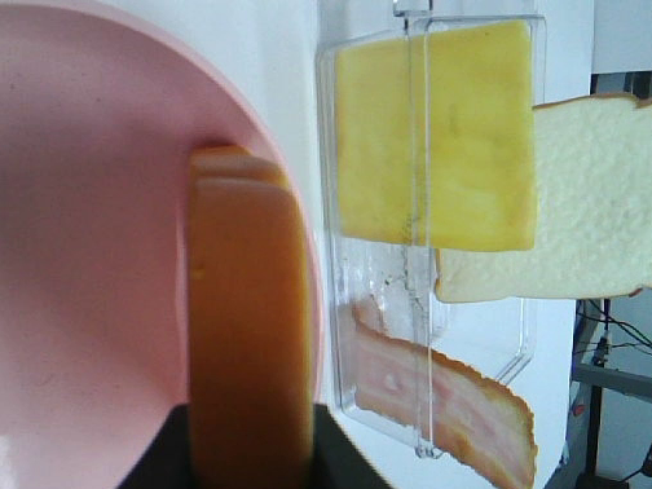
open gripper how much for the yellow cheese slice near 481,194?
3.1 in
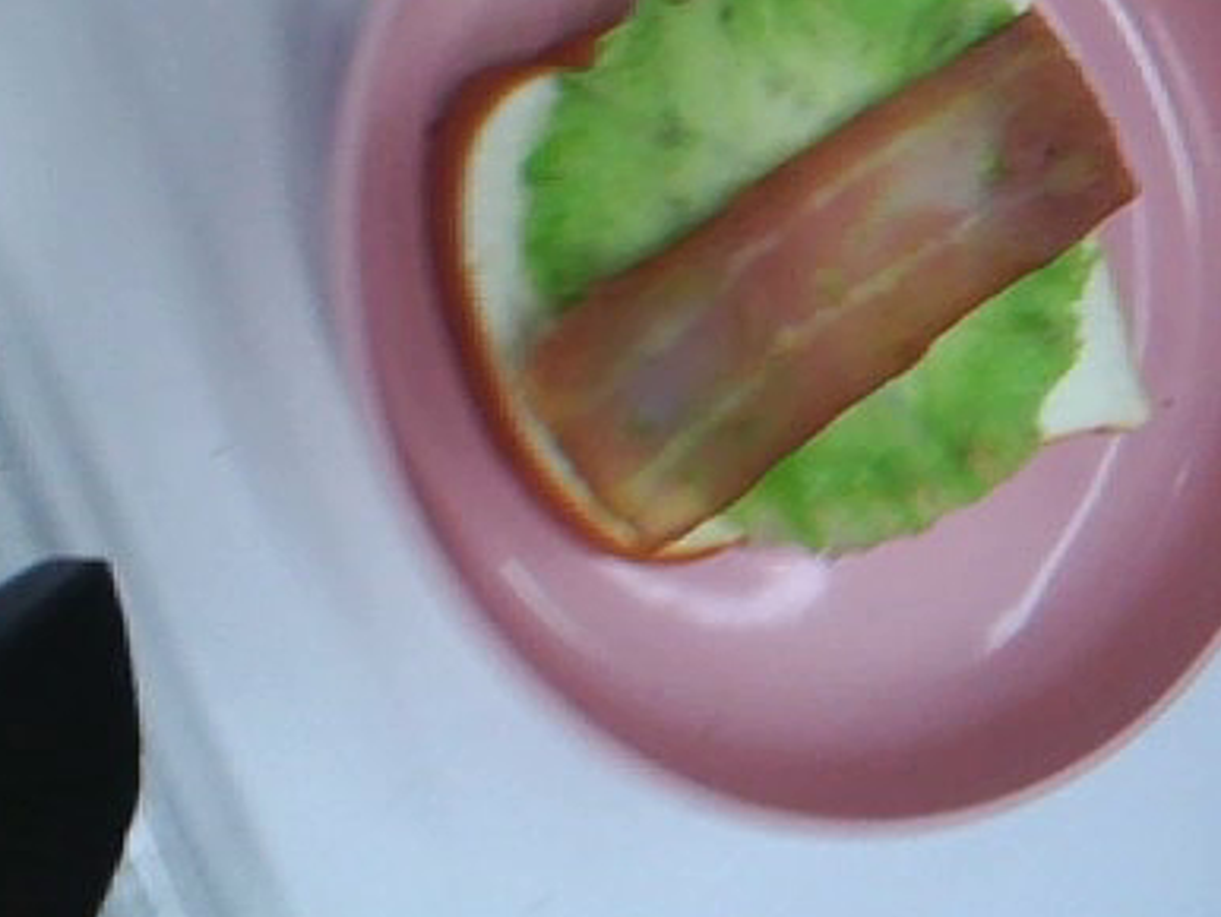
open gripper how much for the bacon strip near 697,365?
1.7 in
